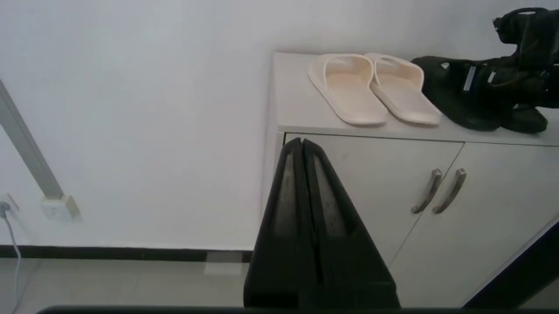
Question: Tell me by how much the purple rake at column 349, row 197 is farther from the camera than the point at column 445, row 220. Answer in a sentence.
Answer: This image doesn't seem to have a purple rake in it.

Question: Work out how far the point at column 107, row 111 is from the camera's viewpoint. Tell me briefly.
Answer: Somewhere near 56.1 cm.

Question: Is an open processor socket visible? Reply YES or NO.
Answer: NO

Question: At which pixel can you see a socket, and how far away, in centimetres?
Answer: column 55, row 208, 67.7 cm

